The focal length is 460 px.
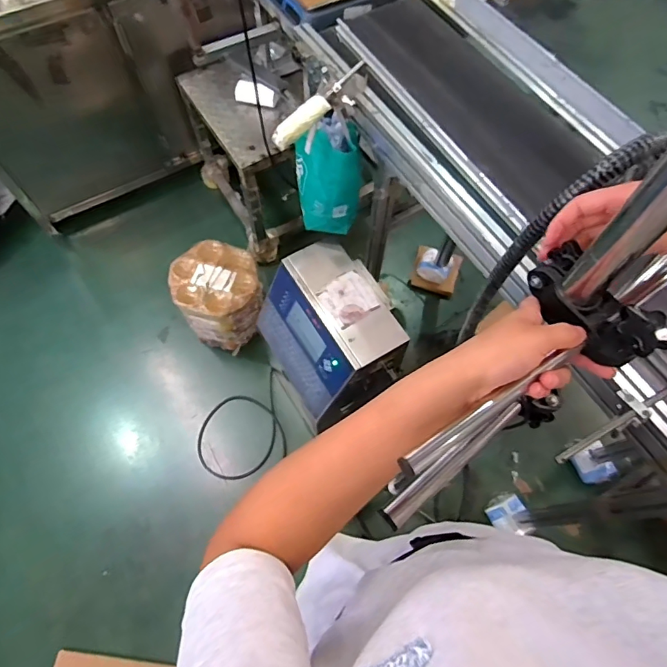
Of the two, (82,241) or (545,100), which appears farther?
(82,241)

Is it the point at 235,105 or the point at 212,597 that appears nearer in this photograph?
the point at 212,597

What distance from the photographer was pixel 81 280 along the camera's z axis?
1.909 m

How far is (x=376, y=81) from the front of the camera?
99.6cm

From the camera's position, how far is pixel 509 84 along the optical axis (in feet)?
3.441

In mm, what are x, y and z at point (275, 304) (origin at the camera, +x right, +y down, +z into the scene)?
(-162, -83, 1295)

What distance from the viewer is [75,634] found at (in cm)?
134.2

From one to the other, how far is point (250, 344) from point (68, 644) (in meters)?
1.051

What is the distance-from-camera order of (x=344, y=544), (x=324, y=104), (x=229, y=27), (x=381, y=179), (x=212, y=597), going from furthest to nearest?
(x=229, y=27), (x=381, y=179), (x=324, y=104), (x=344, y=544), (x=212, y=597)

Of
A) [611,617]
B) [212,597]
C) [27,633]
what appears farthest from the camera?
[27,633]

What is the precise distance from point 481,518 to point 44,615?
1.335 metres

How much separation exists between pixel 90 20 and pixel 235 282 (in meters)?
0.906

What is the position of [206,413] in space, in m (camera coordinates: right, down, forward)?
(-0.448, 0.281, 1.627)

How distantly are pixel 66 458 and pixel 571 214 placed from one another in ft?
5.537

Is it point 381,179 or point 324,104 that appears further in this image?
point 381,179

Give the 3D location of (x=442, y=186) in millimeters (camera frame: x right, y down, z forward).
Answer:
(219, -295, 923)

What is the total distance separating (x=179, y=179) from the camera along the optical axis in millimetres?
2172

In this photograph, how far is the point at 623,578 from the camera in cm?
28.1

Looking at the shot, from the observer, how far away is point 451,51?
3.618 feet

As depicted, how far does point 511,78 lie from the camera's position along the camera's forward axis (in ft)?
3.442

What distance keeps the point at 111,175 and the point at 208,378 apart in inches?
38.02

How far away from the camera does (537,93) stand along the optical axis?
102.8 cm

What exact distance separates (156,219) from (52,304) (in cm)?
55.8
